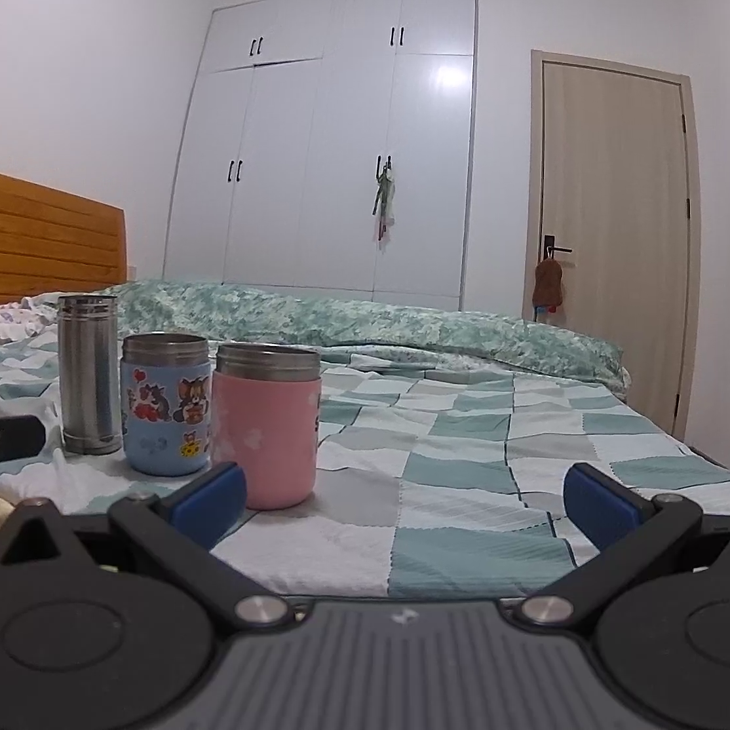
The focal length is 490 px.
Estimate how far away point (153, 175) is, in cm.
240.1
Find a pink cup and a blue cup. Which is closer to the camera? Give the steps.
Pink cup: at (267, 426), depth ≈ 31.7 cm
Blue cup: at (165, 406), depth ≈ 35.3 cm
Compare the depths: 31.7 < 35.3
Answer: pink cup
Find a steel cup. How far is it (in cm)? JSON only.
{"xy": [88, 373], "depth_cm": 37.7}
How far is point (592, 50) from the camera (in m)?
2.188
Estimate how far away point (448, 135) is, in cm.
233.4
